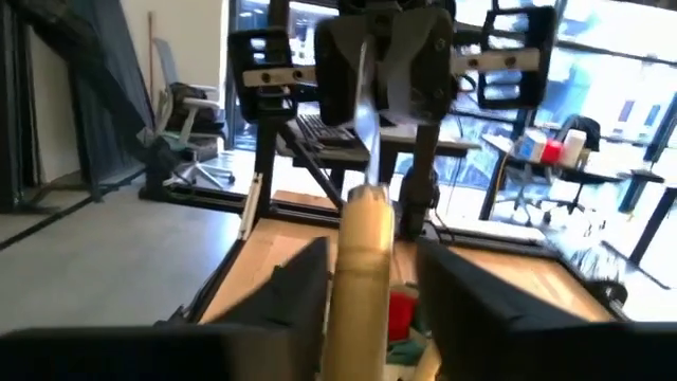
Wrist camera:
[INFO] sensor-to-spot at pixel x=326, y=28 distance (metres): 0.2
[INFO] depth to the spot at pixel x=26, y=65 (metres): 2.0
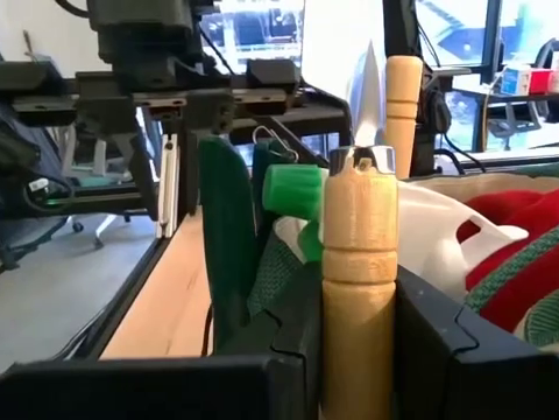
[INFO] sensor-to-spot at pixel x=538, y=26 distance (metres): 3.2
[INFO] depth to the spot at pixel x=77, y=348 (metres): 0.3
